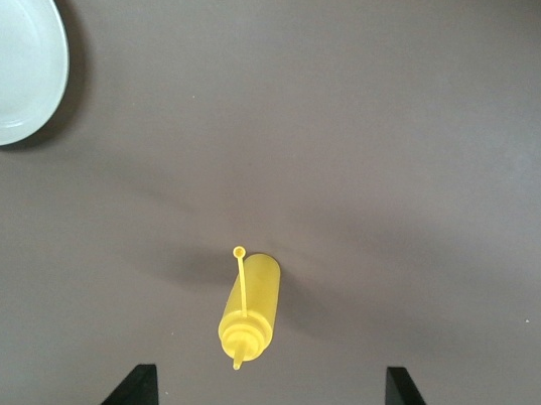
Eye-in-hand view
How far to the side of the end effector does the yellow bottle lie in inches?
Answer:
left by 1.3
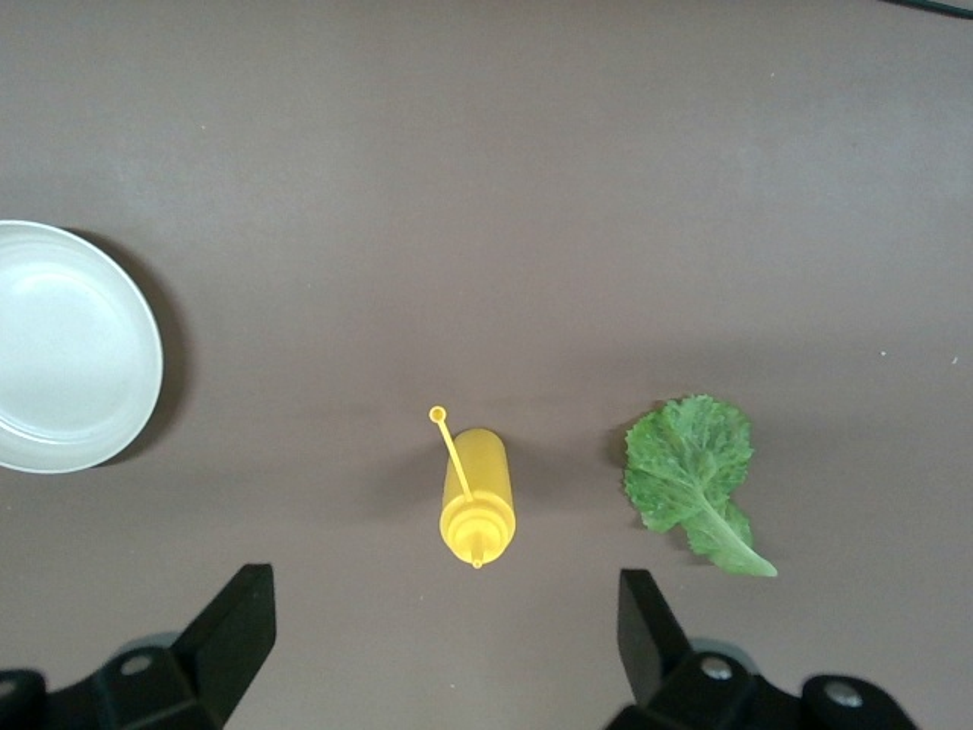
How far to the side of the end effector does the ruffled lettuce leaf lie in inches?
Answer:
right by 7.2
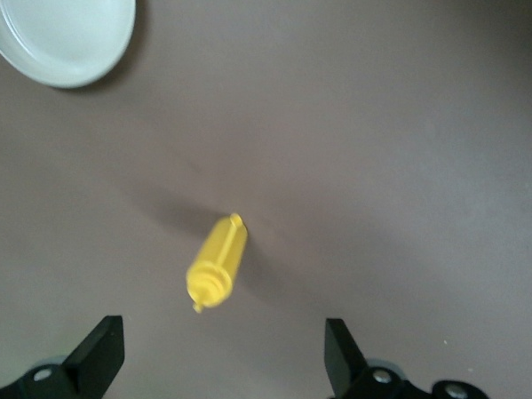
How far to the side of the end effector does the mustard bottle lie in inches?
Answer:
left by 0.9
